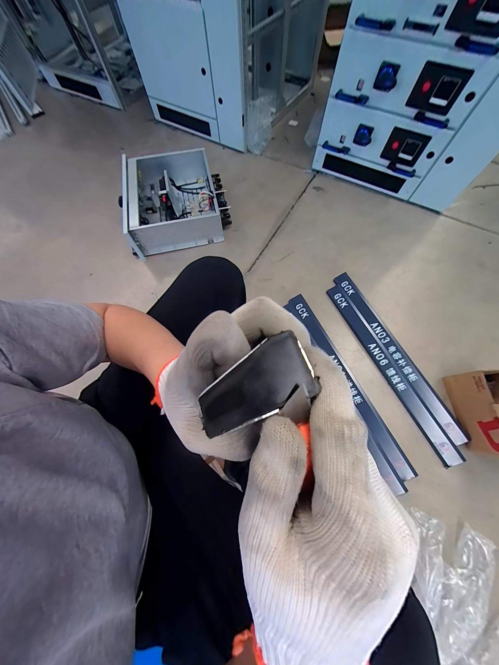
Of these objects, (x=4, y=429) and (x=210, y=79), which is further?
(x=210, y=79)

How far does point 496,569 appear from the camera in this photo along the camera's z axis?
0.69 meters

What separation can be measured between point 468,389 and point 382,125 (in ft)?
4.16

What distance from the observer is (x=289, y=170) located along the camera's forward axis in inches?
53.12

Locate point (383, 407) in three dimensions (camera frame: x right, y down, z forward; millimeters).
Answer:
(539, 300, 860)

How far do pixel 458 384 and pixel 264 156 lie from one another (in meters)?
1.62

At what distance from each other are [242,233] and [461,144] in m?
1.09

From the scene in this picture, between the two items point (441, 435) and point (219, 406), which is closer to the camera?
point (219, 406)

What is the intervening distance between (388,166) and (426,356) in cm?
104.9

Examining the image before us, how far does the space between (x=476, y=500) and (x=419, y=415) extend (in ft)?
1.03

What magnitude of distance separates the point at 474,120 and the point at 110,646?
1784mm

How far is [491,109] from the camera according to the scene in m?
0.89

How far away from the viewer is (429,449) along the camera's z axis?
2.739ft

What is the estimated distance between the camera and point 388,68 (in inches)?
35.93

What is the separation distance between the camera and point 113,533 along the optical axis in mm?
231

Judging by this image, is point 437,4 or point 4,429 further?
point 437,4

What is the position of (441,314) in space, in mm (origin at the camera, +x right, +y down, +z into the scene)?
(913, -87, 1018)

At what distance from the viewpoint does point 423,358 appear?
0.93 metres

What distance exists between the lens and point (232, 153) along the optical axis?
1425 mm

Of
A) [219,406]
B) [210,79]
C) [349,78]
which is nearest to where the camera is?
[219,406]

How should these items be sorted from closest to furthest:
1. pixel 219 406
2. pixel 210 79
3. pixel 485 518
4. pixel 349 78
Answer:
pixel 219 406, pixel 485 518, pixel 349 78, pixel 210 79

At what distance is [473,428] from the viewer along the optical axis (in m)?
0.79

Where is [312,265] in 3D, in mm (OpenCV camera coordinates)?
(323, -340, 1091)
